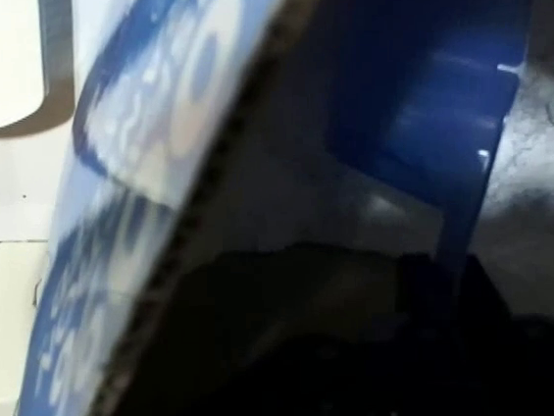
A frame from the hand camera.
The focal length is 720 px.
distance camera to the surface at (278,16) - 6.6 cm
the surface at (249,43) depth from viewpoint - 7.0 cm
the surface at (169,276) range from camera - 8.1 cm
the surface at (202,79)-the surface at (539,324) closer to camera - the surface at (202,79)
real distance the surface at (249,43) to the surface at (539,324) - 8.7 cm
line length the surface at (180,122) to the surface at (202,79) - 0.7 cm
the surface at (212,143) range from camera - 7.4 cm
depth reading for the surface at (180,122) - 9.0 cm
